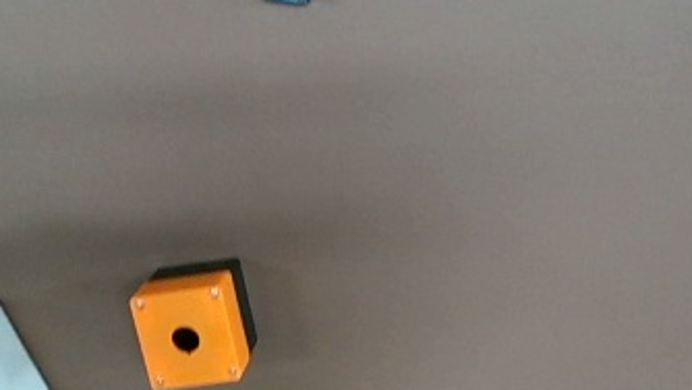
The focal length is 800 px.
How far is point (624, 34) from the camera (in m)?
0.60
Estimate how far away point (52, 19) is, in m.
0.62
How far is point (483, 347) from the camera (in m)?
0.67
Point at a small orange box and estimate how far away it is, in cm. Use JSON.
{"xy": [193, 308], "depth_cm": 60.3}
